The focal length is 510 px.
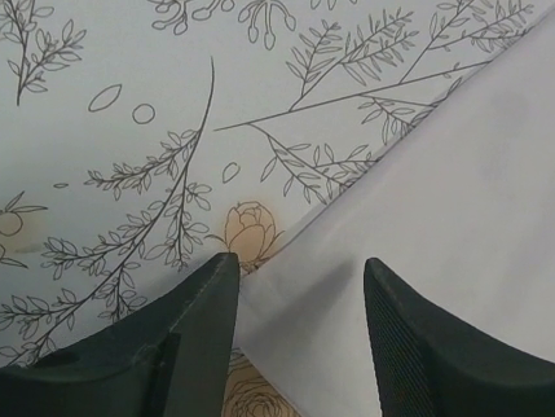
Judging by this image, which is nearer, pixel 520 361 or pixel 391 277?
pixel 520 361

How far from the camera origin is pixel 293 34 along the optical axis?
6.31 inches

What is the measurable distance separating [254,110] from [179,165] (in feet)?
0.094

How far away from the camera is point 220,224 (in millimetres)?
157

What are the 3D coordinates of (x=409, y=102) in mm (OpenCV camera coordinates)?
(45, -36, 171)

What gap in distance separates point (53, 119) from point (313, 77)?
7.8 cm

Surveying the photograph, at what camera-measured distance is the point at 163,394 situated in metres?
0.075

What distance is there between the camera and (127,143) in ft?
0.490

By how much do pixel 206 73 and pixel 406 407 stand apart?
11.0cm

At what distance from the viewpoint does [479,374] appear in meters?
0.063

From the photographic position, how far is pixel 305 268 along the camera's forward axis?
0.537 ft

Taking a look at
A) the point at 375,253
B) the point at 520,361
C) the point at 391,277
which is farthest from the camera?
the point at 375,253

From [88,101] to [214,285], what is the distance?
69mm

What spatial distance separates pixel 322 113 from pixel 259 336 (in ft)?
0.242

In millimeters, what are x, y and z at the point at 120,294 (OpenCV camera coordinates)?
(-45, 25, 150)

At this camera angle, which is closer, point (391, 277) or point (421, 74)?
point (391, 277)

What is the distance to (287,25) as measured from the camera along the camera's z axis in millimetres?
160

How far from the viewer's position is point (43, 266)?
14.5 centimetres

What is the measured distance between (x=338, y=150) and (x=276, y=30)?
4.3 centimetres

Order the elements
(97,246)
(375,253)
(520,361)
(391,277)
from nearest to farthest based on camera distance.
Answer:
(520,361) < (391,277) < (97,246) < (375,253)

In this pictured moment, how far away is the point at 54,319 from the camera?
5.75 inches

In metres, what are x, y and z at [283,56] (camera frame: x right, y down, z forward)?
(0.002, -0.048, 0.160)
